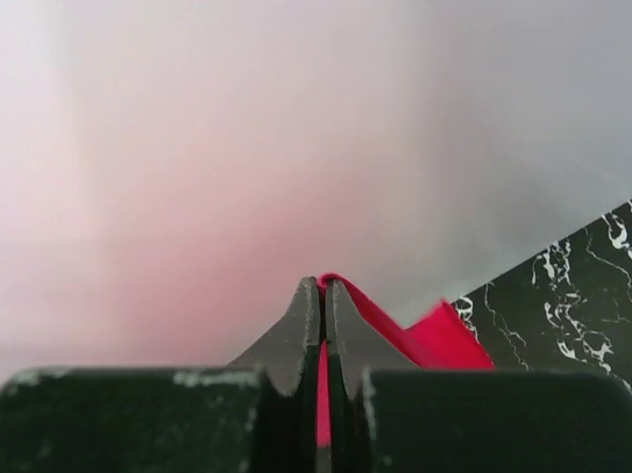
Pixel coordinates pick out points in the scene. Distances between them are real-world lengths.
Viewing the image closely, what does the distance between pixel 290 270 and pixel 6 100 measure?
33.6cm

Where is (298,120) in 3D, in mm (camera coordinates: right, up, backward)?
(-16, 107, -420)

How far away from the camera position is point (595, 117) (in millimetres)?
461

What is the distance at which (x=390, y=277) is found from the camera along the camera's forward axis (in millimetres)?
614

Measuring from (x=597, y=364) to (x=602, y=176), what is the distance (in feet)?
0.72

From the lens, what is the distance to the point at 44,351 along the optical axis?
63.1 cm

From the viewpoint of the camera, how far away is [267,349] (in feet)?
0.30

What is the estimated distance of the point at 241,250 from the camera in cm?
53.5

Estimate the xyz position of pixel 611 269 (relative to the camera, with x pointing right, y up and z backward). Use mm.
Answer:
(357, -40, -537)

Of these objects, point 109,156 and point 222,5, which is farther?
point 109,156

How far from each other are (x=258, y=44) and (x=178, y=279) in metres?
0.31

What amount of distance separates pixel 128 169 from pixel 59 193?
0.07m

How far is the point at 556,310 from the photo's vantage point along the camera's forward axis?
0.56m

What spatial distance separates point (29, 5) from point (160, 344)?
46.1 cm

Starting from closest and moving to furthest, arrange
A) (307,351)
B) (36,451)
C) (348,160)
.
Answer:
(36,451) < (307,351) < (348,160)

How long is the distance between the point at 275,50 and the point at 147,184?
0.607 feet

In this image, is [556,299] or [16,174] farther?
[556,299]

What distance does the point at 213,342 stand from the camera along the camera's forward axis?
2.195ft

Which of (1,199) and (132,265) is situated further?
(132,265)

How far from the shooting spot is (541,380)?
0.110ft

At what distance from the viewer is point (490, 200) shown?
0.53 m

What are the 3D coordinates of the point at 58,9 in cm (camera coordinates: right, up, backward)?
(-18.4, 16.2, -32.5)

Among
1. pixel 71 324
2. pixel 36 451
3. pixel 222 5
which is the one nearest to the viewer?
pixel 36 451
